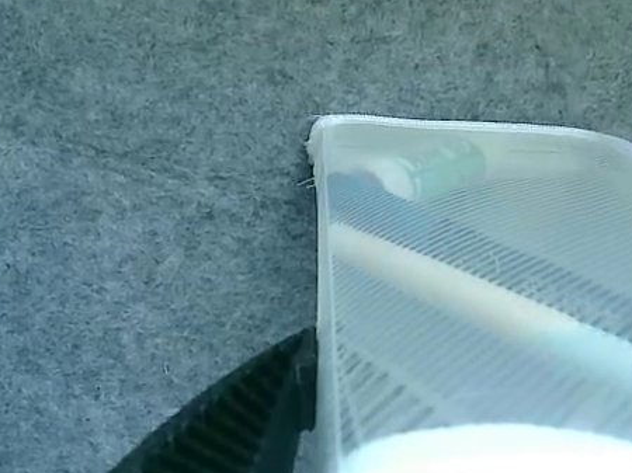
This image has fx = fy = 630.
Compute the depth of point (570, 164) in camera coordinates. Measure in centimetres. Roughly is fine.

24 centimetres

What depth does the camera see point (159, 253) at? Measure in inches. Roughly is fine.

10 inches

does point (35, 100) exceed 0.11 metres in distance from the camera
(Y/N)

Y

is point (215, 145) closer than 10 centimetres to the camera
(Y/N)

N

